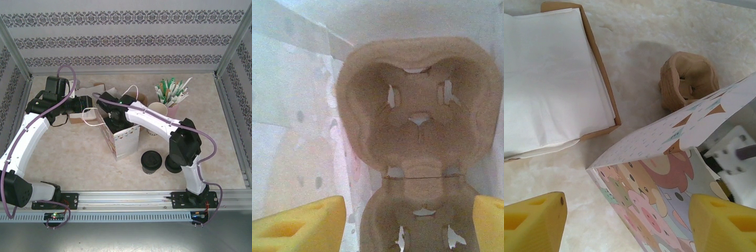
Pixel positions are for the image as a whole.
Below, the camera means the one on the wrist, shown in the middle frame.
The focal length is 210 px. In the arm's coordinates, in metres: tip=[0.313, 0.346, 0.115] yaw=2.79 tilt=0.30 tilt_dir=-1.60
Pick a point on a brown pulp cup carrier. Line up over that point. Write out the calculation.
Brown pulp cup carrier: pixel (419, 104)
Going straight down, the gripper lands at: (417, 157)
Gap right in the image ≈ 0.000 m
Gap up in the image ≈ 0.040 m
Image right, in the arm's axes = (cos(yaw), sin(yaw)) = (cos(2.79), sin(2.79)) = (-0.939, 0.344)
Image up, in the arm's axes = (-sin(yaw), cos(yaw)) = (-0.344, -0.939)
Move = gap right × image right + gap up × image up = 0.000 × (-0.939, 0.344) + 0.040 × (-0.344, -0.939) = (-0.014, -0.038) m
New position = tip + move = (0.313, 0.346) + (-0.014, -0.038) = (0.299, 0.308) m
Length of the move = √((-0.014)² + (-0.038)²) = 0.040 m
Lined up already (within 0.02 m)? 0.040 ≥ 0.02, so no
